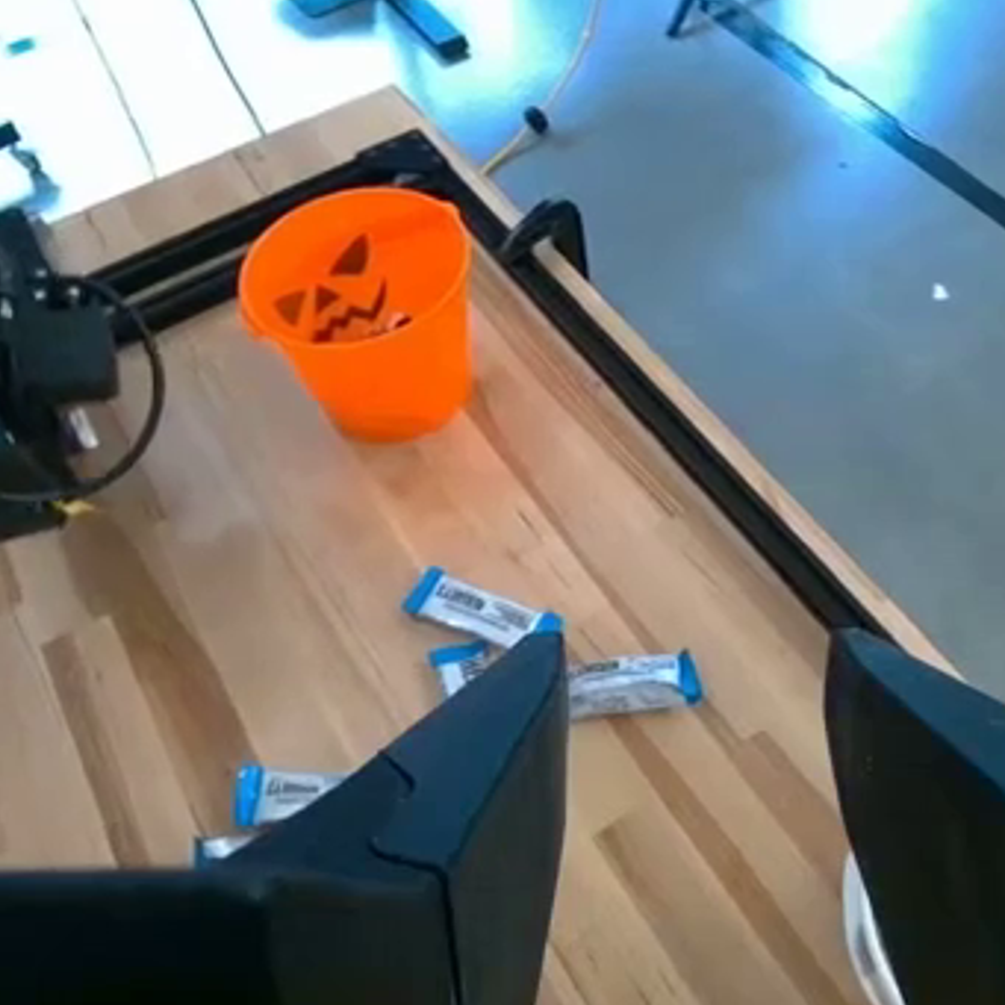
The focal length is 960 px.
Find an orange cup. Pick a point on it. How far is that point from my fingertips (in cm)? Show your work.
Where the fingertips would meet: at (714, 669), depth ≈ 10.9 cm
Orange cup: at (355, 269), depth ≈ 68.4 cm
Forward = object depth - fingertip depth = 68.4 - 10.9 = 57.5 cm
Right of the fingertips ≈ -20.1 cm
Down from the fingertips ≈ -18.8 cm
Total distance = sqrt(forward^2 + right^2 + down^2) = sqrt(57.5^2 + (-20.1)^2 + (-18.8)^2) = 63.7 cm
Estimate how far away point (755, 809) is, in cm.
52.1
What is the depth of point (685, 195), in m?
2.140
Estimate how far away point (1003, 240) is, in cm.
201.3
